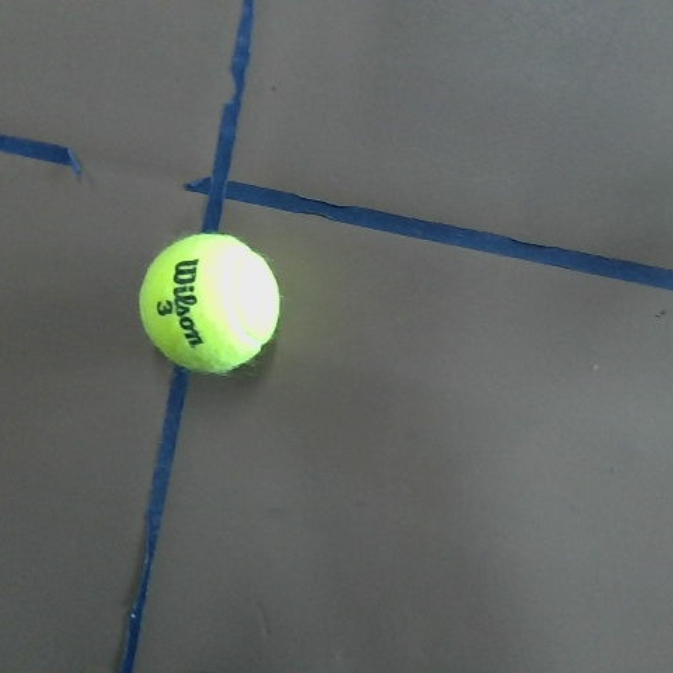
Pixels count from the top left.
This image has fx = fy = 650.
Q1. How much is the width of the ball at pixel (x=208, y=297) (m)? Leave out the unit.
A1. 0.067

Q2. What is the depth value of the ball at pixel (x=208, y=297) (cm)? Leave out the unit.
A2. 30.0

